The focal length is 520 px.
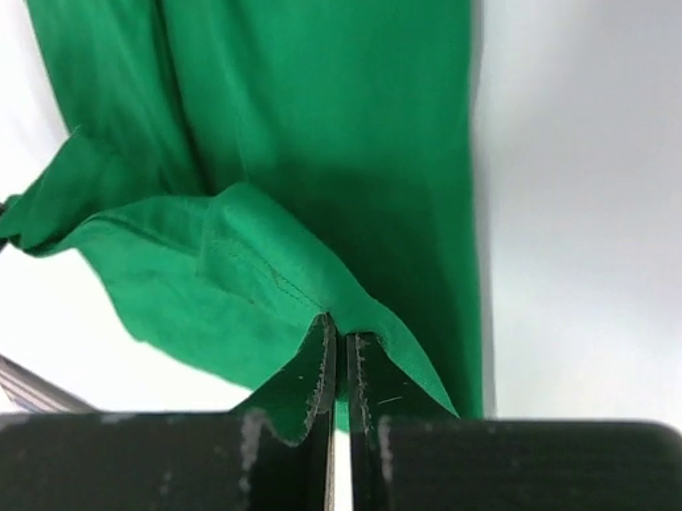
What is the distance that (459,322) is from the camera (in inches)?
7.65

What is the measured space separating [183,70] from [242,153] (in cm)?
4.6

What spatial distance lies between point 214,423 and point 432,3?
151 mm

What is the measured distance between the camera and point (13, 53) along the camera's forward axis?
0.312 m

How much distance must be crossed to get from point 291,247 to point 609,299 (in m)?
0.106

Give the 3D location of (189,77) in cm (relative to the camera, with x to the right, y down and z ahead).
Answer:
(-6.5, -7.6, 21.6)

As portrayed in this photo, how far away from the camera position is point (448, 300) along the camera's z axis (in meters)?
0.192

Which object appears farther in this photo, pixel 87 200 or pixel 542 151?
pixel 87 200

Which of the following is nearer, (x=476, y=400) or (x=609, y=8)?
(x=609, y=8)

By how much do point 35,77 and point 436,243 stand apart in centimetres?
27.5

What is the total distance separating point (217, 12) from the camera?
0.188 metres

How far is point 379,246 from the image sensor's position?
0.642ft

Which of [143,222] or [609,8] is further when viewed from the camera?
[143,222]

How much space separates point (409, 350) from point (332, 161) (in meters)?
0.076

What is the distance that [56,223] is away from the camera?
24.6 centimetres

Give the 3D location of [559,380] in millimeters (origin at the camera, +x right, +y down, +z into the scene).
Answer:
(81, 47, 186)

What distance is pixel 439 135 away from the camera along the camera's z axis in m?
0.171

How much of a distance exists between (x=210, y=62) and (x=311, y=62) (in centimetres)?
5.0

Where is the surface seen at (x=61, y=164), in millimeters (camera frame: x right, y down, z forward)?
(-135, -44, 242)

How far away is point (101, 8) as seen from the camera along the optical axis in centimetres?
21.3

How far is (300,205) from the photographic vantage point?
0.206 m
